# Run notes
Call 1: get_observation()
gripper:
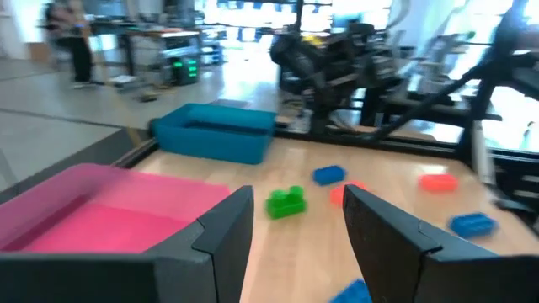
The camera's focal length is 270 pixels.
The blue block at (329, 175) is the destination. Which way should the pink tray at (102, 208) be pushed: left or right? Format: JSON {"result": "right"}
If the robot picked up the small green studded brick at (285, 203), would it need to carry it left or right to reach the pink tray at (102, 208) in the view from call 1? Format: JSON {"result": "left"}
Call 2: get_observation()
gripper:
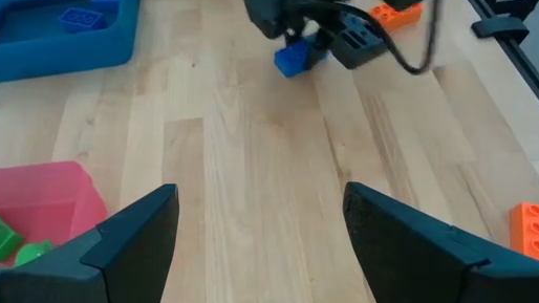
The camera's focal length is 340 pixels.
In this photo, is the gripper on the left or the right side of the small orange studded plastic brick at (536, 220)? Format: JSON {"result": "left"}
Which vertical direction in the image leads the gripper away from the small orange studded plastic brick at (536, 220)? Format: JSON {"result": "up"}
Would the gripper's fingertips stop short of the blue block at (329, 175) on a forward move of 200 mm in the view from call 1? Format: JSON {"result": true}
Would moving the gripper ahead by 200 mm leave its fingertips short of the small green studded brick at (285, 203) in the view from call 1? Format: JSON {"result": true}
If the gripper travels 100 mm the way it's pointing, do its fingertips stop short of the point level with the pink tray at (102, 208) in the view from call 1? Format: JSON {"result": true}
